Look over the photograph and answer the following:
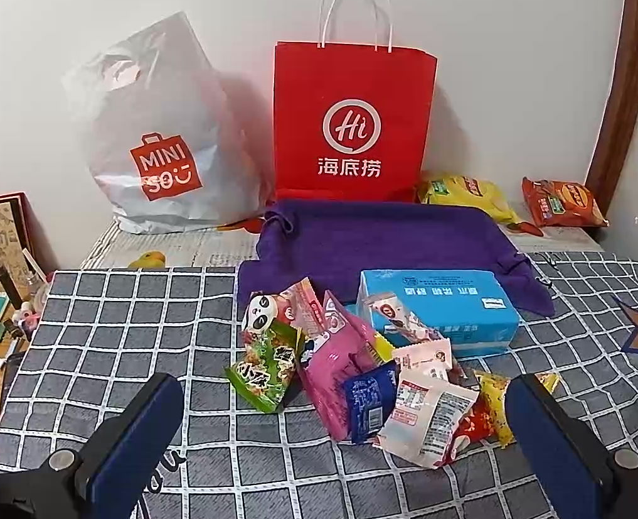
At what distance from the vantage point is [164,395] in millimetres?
92

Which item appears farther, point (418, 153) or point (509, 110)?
point (509, 110)

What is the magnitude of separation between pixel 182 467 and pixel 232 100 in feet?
1.790

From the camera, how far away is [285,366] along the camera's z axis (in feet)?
1.055

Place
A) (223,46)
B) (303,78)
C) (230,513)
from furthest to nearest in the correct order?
(223,46) → (303,78) → (230,513)

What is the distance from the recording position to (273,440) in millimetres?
291

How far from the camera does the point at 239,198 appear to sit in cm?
57.2

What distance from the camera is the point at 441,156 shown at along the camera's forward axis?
67.9 centimetres

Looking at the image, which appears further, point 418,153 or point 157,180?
point 418,153

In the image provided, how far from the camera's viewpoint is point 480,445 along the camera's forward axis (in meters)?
0.275

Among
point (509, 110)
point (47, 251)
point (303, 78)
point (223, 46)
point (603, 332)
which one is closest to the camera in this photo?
point (603, 332)

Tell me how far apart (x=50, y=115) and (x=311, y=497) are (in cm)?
74.8

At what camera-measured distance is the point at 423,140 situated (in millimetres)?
542

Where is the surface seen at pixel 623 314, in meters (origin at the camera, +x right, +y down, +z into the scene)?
(0.431, 0.077, 0.421)

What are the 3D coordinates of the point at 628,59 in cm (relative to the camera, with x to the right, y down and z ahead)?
(61.4, -41.3, 51.1)

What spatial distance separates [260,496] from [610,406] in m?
0.351

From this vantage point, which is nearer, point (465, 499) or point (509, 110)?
point (465, 499)

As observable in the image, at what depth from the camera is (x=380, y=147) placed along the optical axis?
0.552 meters

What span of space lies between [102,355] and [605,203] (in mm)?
958

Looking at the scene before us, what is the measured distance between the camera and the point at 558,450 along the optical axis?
67 mm

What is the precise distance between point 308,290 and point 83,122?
1.318 feet

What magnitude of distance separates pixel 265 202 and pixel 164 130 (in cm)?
21.3

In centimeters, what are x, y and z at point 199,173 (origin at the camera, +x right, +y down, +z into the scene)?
(-16.8, -12.0, 51.3)
